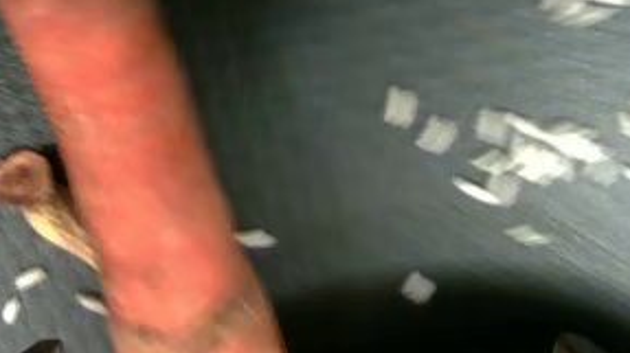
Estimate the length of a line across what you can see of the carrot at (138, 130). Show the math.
Real span ≈ 2.0 cm
Edges: (61, 156), (193, 113)
Span in the image = √((193 − 61)² + (156 − 113)²) = 139 px
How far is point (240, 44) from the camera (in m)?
0.118
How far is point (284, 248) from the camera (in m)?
0.141
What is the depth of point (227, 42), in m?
0.118
